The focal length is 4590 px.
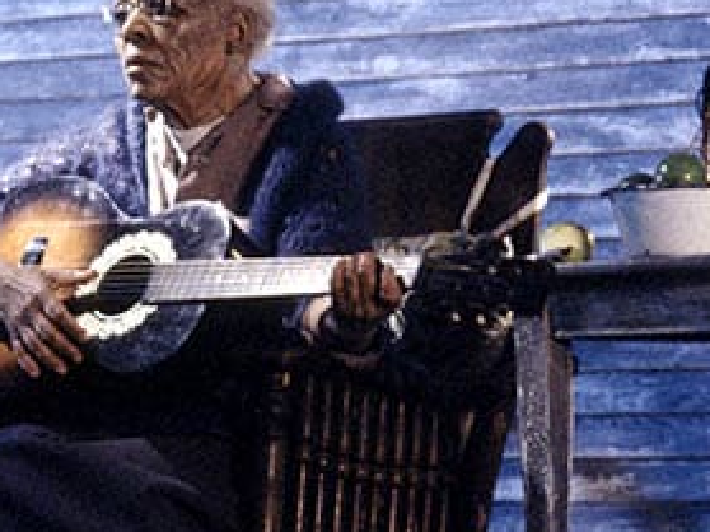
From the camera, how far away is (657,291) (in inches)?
257

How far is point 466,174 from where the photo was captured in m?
8.19

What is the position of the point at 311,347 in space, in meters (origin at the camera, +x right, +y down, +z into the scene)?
(-0.07, 0.13, 7.11)

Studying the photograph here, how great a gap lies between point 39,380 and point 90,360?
0.13 meters

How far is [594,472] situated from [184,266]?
2172 millimetres

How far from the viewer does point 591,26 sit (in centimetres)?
945

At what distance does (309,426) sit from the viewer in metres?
7.08

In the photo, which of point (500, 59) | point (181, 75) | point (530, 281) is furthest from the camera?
point (500, 59)

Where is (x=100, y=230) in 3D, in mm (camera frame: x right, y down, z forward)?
(-423, -59, 7639)

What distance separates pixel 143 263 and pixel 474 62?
230cm

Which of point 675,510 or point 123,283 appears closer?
point 123,283

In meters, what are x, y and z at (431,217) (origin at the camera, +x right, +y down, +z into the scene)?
(0.14, -0.09, 8.26)

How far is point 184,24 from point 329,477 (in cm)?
113

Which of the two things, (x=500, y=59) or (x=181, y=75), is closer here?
(x=181, y=75)

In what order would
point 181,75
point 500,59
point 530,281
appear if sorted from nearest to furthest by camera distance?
1. point 530,281
2. point 181,75
3. point 500,59

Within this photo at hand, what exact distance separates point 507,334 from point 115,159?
95cm

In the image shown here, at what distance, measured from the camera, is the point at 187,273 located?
24.0 feet

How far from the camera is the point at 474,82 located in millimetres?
9609

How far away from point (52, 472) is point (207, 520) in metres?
0.29

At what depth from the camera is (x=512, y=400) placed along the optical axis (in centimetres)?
770

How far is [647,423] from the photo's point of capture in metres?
9.23

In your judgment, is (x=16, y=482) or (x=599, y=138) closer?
(x=16, y=482)

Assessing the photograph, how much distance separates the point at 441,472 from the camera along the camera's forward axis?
24.8 feet
